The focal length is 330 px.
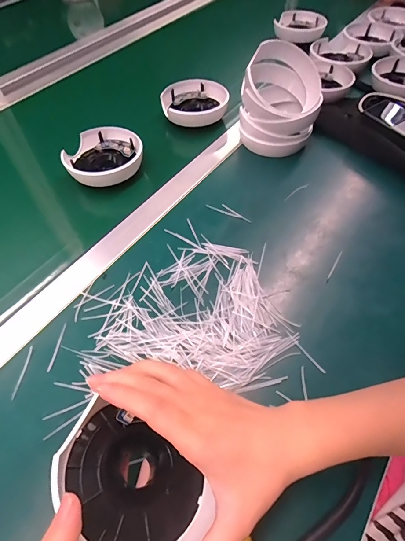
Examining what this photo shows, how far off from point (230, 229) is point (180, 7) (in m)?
1.339

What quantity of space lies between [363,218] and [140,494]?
41.2 cm

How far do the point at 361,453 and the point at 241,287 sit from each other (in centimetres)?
19.7

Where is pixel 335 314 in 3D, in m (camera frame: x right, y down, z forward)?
(0.148, 0.049, 0.367)

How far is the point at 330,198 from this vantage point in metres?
0.480

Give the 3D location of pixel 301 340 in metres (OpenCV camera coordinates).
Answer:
(0.104, 0.074, 0.347)

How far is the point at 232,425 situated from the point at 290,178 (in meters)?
0.398

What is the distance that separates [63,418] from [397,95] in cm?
71.0

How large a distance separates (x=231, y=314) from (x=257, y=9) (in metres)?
1.472

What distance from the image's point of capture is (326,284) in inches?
15.35

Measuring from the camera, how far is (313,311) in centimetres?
36.9

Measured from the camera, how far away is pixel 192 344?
34.3cm

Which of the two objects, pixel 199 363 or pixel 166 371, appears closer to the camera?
pixel 166 371

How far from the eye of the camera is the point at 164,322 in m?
0.361

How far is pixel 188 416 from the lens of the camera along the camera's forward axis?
21.4cm

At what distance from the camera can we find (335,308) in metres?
0.372

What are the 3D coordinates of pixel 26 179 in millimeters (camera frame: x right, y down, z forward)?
(-440, -226, 825)

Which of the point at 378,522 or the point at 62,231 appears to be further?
the point at 62,231

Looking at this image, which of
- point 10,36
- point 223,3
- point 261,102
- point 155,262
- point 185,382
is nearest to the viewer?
point 185,382

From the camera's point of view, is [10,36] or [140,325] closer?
[140,325]

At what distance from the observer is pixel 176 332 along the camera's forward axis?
1.160ft

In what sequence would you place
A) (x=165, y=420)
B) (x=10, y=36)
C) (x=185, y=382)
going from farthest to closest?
(x=10, y=36), (x=185, y=382), (x=165, y=420)

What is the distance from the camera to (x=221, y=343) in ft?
1.126
